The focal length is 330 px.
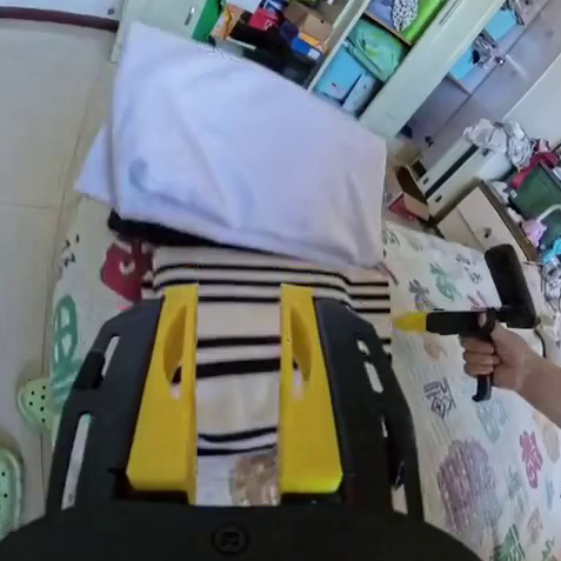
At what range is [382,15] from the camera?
1.429m

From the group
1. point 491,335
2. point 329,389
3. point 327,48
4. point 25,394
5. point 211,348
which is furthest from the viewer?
point 327,48

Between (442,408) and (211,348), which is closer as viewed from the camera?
(211,348)

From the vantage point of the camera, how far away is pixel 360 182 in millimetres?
322

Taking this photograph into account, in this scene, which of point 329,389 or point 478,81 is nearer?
point 329,389

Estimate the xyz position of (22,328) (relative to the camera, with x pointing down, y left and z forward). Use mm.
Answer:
(105, 545, 560)

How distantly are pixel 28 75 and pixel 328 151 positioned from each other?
4.714 ft

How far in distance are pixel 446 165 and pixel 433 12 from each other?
0.919 metres

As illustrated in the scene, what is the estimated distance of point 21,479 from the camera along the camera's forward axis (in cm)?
41.5

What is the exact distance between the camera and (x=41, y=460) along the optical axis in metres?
0.458

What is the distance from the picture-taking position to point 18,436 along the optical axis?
45.3cm

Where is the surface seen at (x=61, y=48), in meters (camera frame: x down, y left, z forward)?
(-1.137, 1.025, 1.126)

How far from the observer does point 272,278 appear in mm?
300

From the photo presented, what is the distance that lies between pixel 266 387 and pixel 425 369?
0.314 meters

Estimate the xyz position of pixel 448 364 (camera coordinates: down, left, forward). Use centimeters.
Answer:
(13.6, -28.0, 50.2)

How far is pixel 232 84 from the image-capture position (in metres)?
0.238

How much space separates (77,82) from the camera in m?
1.049

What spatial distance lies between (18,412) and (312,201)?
65.0 centimetres

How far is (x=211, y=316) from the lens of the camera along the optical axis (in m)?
0.252

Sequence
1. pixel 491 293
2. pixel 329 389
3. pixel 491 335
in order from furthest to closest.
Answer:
pixel 491 293 > pixel 491 335 > pixel 329 389

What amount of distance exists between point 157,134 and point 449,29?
2173 millimetres

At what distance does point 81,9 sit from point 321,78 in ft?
4.797

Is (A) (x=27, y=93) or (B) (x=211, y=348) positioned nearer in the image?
(B) (x=211, y=348)
